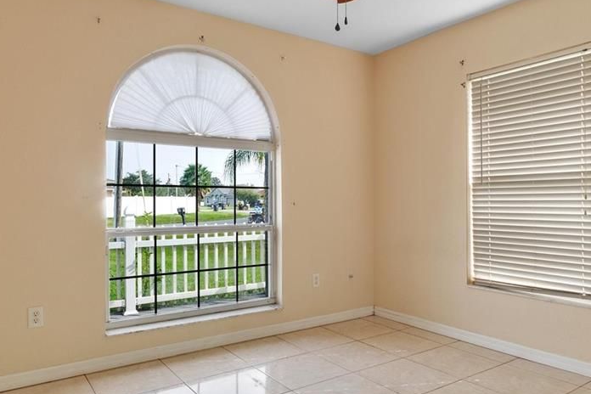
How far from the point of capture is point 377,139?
4450 mm

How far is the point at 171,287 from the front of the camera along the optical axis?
11.2 feet

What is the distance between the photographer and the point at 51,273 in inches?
110

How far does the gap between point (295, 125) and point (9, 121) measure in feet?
7.03

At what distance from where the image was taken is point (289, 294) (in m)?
3.85

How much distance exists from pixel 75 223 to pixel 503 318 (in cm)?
312

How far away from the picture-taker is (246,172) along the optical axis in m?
3.77

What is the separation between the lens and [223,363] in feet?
10.1

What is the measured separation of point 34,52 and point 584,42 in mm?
3492

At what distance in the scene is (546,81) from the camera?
3.10 metres

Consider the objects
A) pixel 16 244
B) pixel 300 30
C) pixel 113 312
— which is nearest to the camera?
pixel 16 244

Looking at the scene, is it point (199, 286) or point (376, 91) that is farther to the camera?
point (376, 91)

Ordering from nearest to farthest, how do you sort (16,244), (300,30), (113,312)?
(16,244), (113,312), (300,30)

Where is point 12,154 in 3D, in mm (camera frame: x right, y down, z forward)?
(-1718, -254, 2673)

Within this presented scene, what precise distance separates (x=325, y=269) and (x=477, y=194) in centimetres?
147

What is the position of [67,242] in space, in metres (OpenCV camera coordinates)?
(-1.48, 0.30, 2.85)

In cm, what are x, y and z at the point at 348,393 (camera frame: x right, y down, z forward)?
(31, 116, 260)

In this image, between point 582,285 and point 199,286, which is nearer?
point 582,285

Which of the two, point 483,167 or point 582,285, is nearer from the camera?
point 582,285

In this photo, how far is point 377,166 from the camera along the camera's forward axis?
4449 millimetres

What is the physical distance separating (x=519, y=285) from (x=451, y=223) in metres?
0.71

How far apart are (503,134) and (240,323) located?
2.52m

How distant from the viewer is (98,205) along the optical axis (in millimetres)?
2966
